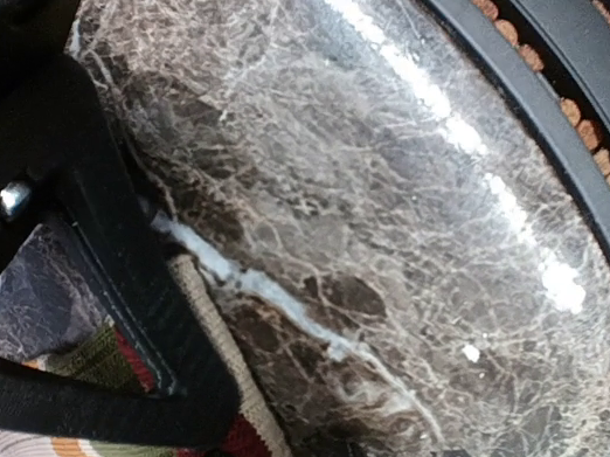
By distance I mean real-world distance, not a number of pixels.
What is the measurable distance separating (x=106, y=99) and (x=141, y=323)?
0.205ft

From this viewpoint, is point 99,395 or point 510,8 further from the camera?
point 510,8

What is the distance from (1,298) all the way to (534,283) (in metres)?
0.16

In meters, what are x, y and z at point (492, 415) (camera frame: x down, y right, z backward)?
(0.047, 0.049, -0.088)

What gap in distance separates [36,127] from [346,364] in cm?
8.2

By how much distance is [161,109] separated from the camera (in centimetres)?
9.2

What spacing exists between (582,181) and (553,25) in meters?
0.04

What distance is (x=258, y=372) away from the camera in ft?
0.31

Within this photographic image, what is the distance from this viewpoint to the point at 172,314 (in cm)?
7.3

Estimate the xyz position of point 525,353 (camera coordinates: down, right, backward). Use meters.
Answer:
(0.030, 0.055, -0.086)

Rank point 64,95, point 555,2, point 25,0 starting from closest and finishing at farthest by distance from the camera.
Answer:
point 25,0, point 64,95, point 555,2

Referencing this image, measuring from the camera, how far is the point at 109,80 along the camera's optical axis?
0.09 meters

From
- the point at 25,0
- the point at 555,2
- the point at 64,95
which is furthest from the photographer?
the point at 555,2

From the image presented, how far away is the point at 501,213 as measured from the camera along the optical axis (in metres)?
0.08

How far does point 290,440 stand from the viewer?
0.317 ft

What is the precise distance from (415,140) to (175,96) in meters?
0.06

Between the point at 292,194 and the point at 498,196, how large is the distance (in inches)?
1.84

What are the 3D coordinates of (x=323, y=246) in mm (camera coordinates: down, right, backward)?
(4, 4, -90)

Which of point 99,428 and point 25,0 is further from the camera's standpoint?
point 99,428

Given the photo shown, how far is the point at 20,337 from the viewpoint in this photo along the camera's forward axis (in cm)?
10.7

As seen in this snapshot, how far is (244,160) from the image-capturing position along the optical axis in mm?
91

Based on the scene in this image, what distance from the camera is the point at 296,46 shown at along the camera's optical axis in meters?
0.09
